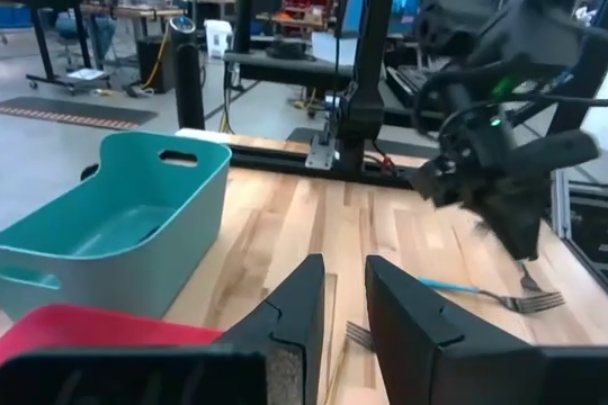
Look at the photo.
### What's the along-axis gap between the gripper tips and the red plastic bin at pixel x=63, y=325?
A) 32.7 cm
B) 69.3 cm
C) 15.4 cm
C) 15.4 cm

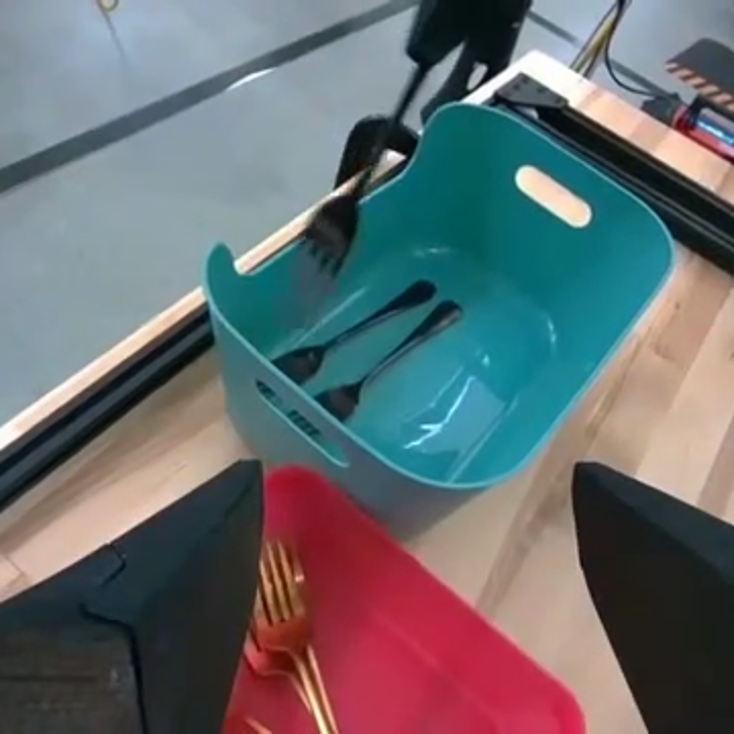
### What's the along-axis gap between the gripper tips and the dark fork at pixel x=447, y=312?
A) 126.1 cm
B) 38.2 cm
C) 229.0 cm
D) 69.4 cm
B) 38.2 cm

